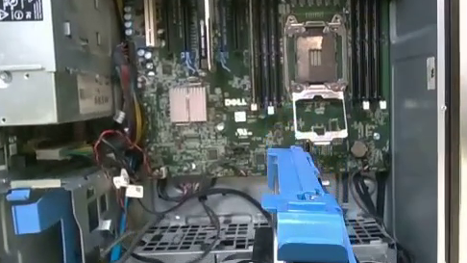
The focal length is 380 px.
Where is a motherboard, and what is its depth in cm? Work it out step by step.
Pixel: (256, 35)
Edge pixels: (135, 56), (388, 42)
Size in the image = √((388 - 135)² + (56 - 42)²) = 253 px
True size ≈ 31.4 cm
Depth = focal length × true size / size in the image = 380 × 31.4 / 253 = 47.2 cm
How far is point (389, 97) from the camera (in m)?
0.480
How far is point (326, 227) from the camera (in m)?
0.113
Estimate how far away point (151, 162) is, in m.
0.484
